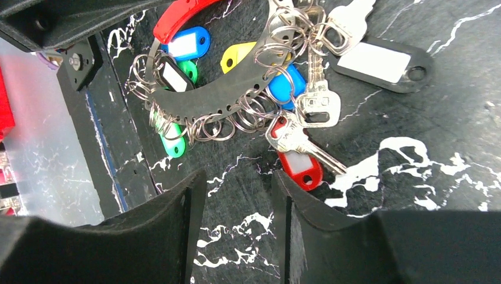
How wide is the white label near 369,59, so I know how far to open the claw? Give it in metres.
A grasp on the white label near 369,59 requires a jaw opening of about 0.014 m.

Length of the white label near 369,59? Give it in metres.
Judging from the image, the white label near 369,59 is about 0.028 m long.

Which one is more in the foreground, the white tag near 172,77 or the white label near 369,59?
Comparing the white tag near 172,77 with the white label near 369,59, the nearer to the camera is the white label.

